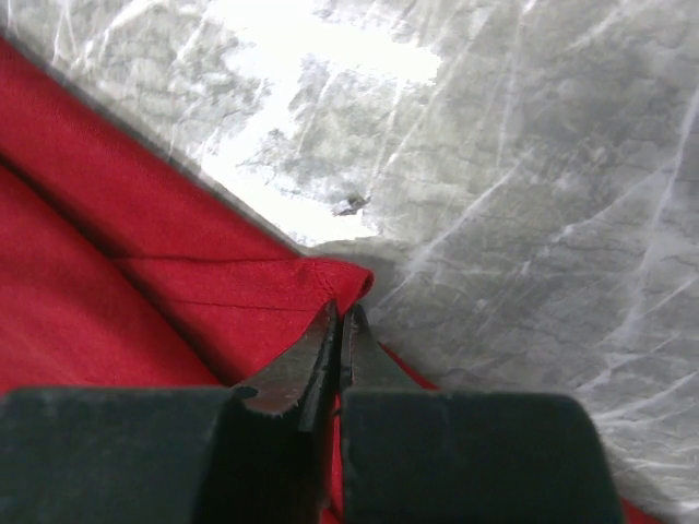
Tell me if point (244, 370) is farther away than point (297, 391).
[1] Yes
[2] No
[1] Yes
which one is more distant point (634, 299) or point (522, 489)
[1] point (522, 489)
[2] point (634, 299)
[2] point (634, 299)
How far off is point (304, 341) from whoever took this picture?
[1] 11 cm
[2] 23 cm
[1] 11 cm
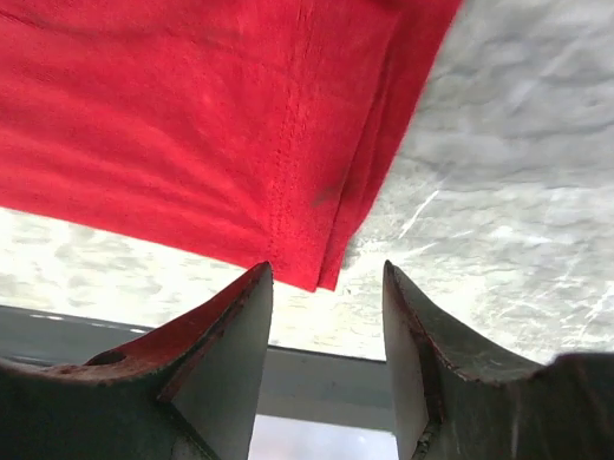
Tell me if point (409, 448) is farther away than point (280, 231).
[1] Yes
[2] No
[2] No
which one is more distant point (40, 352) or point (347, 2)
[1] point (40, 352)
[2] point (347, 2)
[1] point (40, 352)
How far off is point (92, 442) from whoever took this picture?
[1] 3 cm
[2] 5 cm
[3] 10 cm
[2] 5 cm
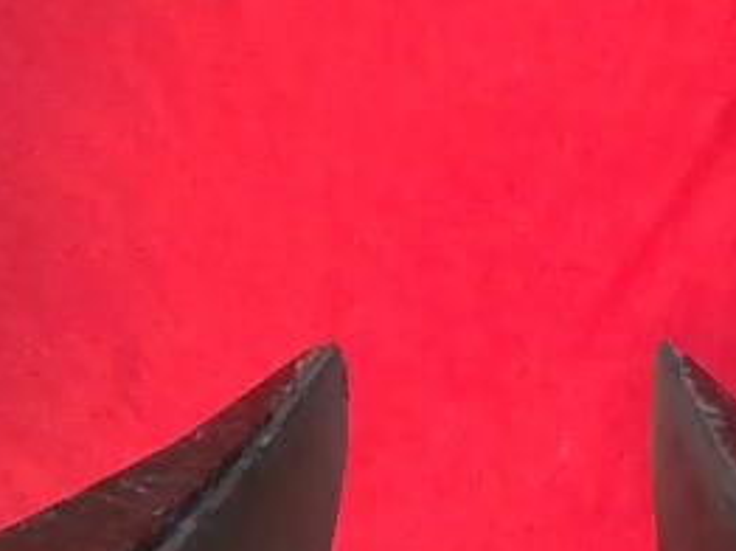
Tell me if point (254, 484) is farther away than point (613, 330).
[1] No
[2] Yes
[1] No
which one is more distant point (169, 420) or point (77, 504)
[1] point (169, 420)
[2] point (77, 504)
[1] point (169, 420)
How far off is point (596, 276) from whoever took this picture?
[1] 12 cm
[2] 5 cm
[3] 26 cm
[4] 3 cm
[3] 26 cm
